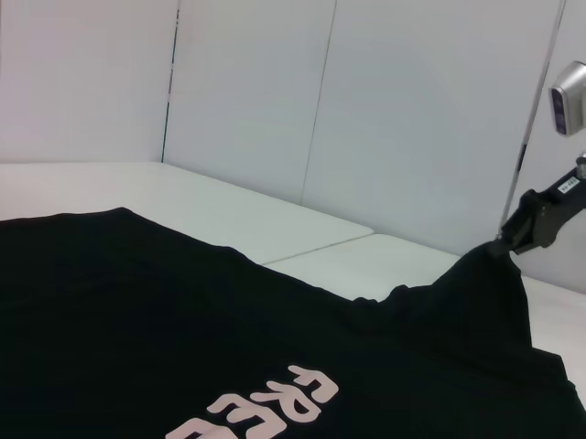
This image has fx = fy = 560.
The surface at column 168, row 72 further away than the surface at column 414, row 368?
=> yes
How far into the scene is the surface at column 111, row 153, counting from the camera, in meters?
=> 1.158 metres
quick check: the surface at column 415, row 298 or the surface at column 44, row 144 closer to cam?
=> the surface at column 415, row 298
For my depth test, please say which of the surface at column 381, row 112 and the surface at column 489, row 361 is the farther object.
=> the surface at column 381, row 112
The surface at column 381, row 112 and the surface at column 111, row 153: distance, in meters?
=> 0.559 metres
